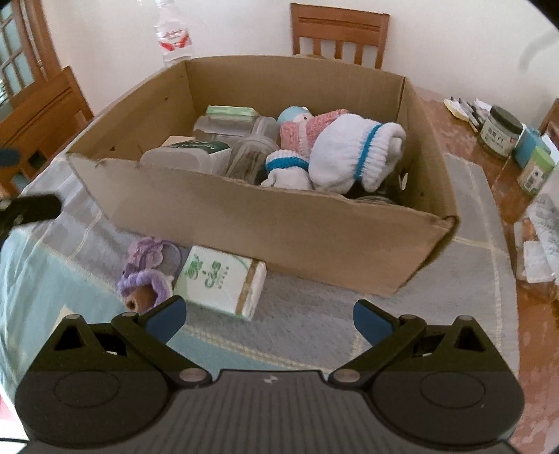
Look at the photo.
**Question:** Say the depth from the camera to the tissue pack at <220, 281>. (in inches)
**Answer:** Approx. 7.5in.

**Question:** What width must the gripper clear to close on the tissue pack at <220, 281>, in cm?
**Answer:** Approx. 4.6cm.

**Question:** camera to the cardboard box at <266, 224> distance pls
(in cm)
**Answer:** Approx. 15.1cm.

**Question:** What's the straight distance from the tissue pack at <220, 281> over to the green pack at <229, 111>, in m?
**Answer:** Approx. 0.215m.

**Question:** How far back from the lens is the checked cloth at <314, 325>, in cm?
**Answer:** Approx. 18.7cm.

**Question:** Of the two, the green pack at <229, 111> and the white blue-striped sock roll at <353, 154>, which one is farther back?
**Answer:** The green pack.

